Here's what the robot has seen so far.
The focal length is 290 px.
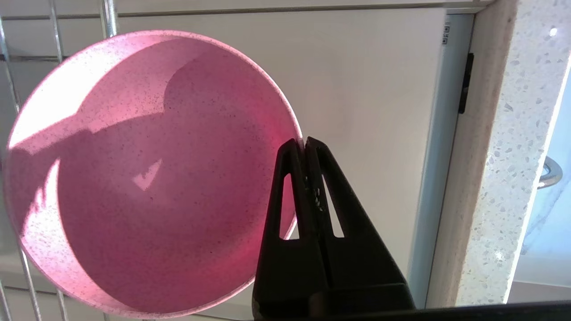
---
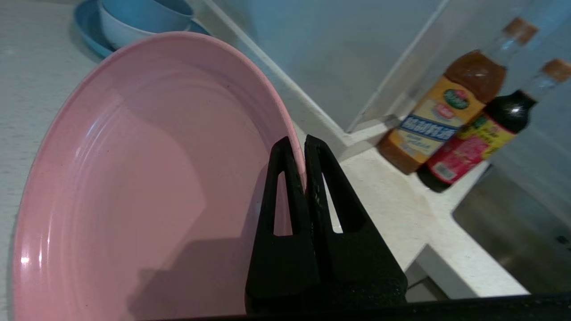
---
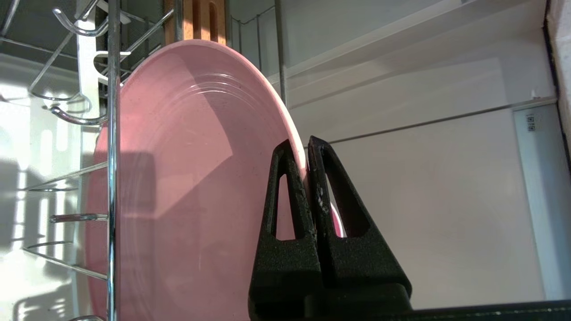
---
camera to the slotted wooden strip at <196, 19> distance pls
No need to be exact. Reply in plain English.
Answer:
Its depth is about 23 centimeters.
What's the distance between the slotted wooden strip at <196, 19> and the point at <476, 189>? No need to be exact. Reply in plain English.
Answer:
About 29 centimeters apart.
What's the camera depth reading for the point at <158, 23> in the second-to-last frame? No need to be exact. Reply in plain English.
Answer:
Depth: 37 centimeters.
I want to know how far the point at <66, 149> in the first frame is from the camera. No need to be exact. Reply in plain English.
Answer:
Somewhere near 16 centimeters.
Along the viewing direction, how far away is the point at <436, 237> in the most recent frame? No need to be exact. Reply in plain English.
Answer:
Somewhere near 30 centimeters.
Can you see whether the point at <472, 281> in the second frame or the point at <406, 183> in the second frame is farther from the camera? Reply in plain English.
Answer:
The point at <406, 183> in the second frame.
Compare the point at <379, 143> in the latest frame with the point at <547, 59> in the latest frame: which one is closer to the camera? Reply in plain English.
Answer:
The point at <547, 59> in the latest frame, by the look of it.
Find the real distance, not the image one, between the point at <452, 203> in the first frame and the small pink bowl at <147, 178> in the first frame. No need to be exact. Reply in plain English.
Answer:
Somewhere around 24 centimeters.
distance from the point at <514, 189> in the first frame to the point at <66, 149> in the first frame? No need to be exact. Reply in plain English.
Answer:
roughly 30 centimeters
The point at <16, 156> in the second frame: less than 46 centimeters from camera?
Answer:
yes
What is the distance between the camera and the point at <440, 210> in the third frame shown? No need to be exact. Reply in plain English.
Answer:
It's about 30 centimeters away.
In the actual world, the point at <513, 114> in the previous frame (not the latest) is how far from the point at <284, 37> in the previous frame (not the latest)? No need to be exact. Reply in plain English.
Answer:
approx 35 centimeters
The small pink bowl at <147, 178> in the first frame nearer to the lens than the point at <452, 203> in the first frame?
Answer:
yes
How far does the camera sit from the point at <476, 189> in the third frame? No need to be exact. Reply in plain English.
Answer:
I'd say 28 centimeters.
